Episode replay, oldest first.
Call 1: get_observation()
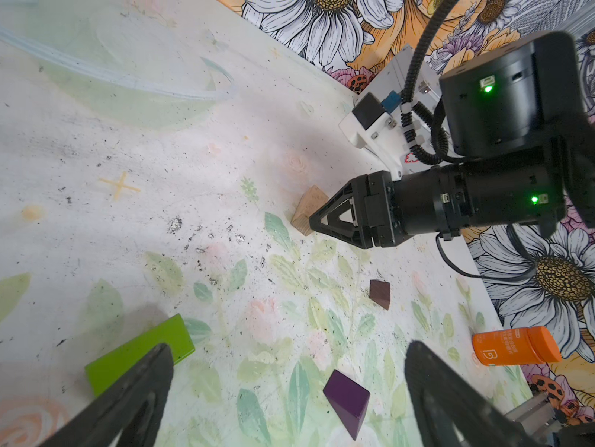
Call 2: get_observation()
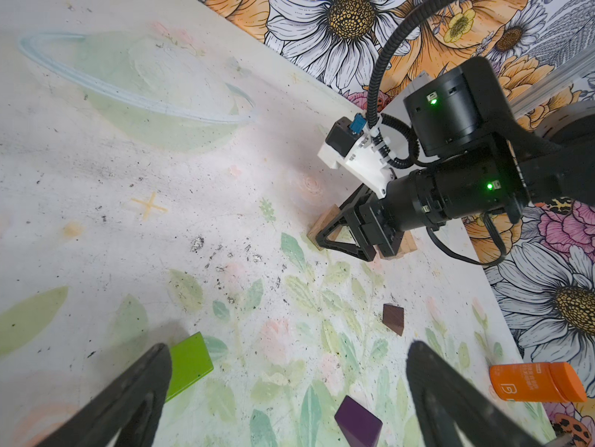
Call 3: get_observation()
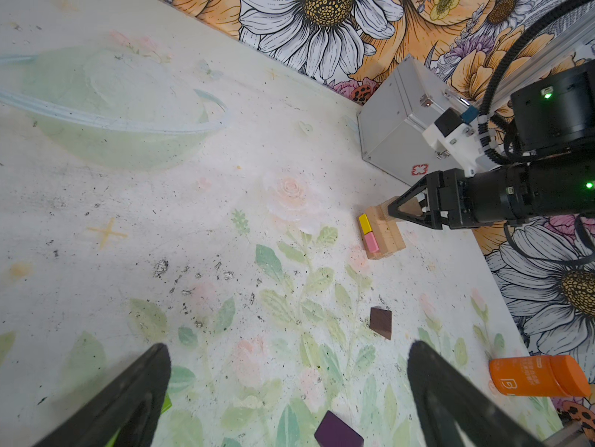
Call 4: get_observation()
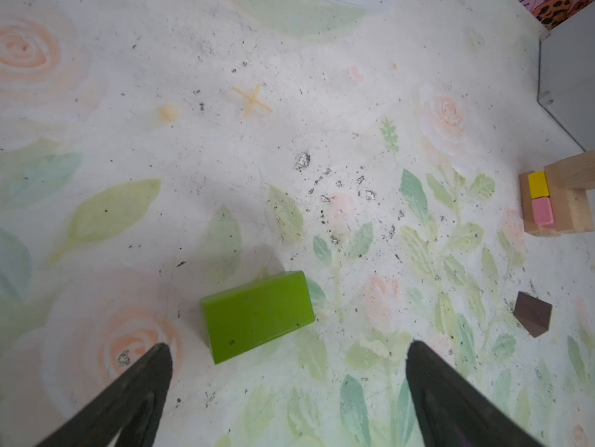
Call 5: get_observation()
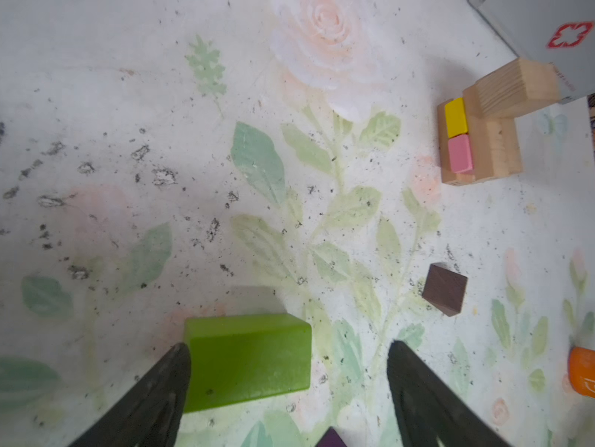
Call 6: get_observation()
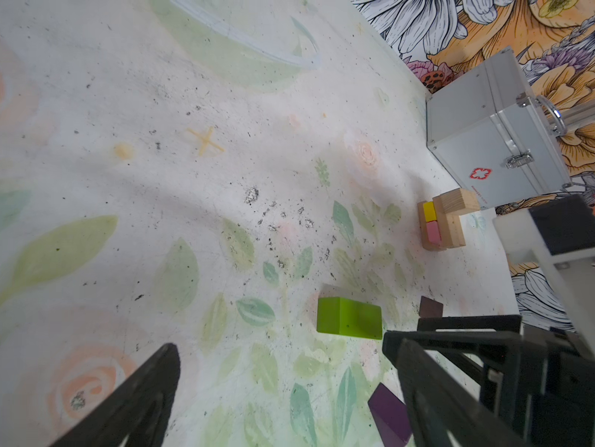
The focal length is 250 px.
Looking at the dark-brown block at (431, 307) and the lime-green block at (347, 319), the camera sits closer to the lime-green block.
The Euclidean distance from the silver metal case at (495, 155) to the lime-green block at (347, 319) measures 0.486 m.
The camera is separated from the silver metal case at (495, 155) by 0.502 m.
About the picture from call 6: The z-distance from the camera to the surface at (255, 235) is 0.223 m.
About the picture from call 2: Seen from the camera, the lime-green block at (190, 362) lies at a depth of 0.192 m.
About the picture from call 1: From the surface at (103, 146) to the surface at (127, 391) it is 0.247 m.
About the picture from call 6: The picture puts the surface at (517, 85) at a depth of 0.429 m.
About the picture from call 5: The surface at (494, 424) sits 0.248 m from the camera.
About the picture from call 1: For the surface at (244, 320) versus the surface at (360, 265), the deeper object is the surface at (360, 265).
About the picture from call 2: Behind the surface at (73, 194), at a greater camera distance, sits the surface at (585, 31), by 0.384 m.
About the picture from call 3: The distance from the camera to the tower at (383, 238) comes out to 0.394 m.
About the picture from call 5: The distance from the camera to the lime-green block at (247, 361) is 0.120 m.
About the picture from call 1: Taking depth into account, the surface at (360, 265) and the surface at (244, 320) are 0.208 m apart.
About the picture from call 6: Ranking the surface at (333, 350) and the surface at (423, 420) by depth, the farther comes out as the surface at (333, 350).
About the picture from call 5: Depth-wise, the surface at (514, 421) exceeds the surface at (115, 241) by 0.143 m.
